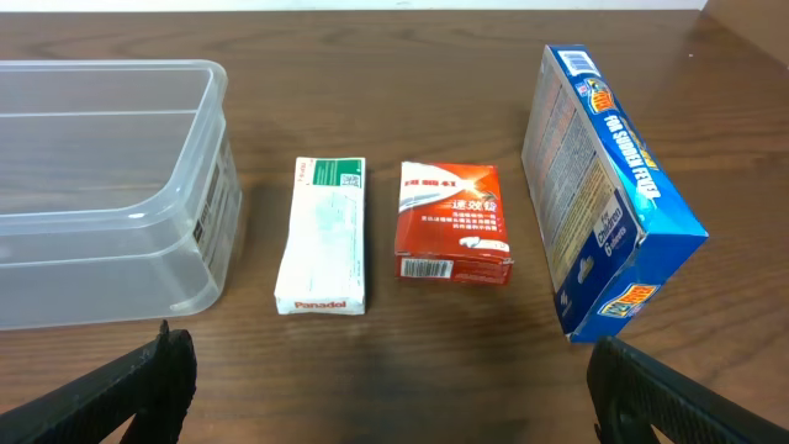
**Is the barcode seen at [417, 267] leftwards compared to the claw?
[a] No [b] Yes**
[a] No

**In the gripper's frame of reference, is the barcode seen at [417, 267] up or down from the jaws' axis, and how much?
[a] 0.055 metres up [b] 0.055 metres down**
[b] 0.055 metres down

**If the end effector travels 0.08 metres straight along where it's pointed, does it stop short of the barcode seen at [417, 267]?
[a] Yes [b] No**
[a] Yes

